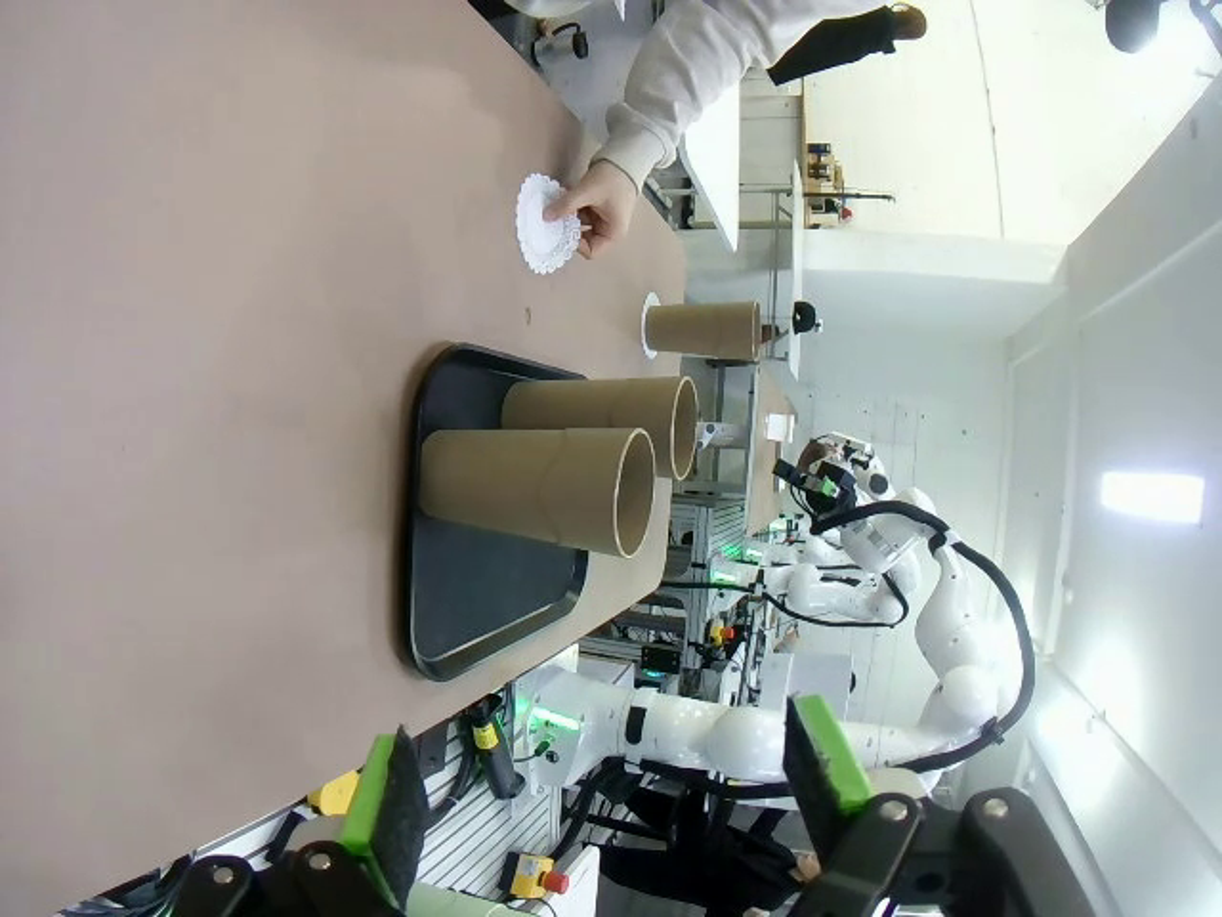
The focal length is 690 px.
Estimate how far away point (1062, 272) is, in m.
3.38
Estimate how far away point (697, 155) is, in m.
1.22
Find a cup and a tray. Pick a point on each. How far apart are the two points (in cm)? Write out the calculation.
Cup: at (575, 488), depth: about 42.7 cm
Tray: at (478, 587), depth: about 58.7 cm
Gap in the image plane: about 13.0 cm
Depth gap = 58.7 - 42.7 = 16.0 cm
Distance = sqrt(gap in the image plane^2 + depth gap^2) = sqrt(13.0^2 + 16.0^2) = 20.6 cm
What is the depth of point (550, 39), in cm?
152.4
